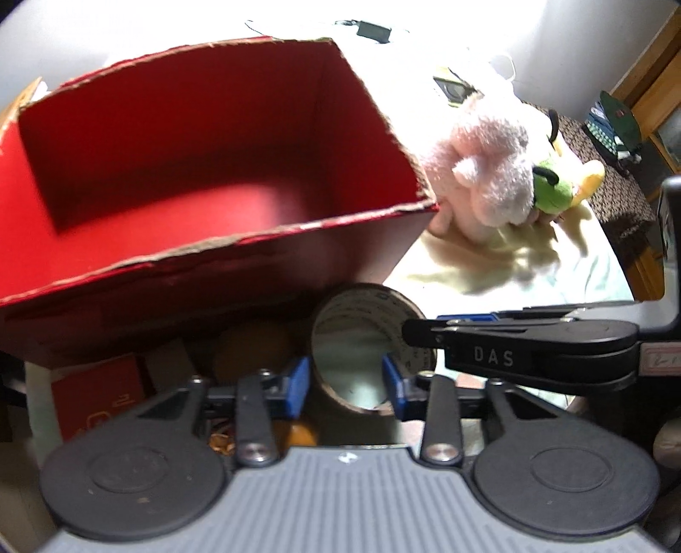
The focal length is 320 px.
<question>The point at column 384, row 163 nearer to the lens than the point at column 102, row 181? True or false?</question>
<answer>true</answer>
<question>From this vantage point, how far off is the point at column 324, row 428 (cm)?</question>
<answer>20.6</answer>
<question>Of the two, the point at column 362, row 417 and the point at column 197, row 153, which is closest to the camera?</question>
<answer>point at column 362, row 417</answer>
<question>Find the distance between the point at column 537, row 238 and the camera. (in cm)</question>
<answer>34.0</answer>
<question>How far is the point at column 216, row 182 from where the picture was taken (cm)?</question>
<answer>26.9</answer>
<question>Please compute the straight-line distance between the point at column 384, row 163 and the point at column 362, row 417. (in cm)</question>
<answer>17.3</answer>
